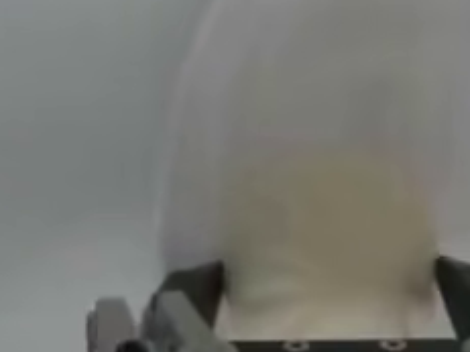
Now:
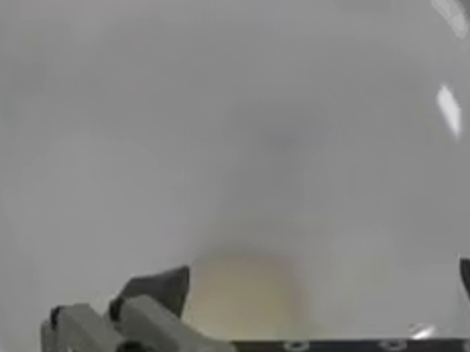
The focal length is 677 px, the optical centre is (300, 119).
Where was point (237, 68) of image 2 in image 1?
out of view
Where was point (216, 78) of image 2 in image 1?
out of view
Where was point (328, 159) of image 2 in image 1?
out of view
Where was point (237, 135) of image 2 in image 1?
out of view
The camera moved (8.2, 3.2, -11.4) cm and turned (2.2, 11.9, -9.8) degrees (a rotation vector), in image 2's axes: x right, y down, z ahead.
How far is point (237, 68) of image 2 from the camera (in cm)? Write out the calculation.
In image 1: out of view, so can't triangulate
Estimated depth ≈ 38.5 cm
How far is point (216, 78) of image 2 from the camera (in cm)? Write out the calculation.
In image 1: out of view, so can't triangulate
Estimated depth ≈ 38.2 cm
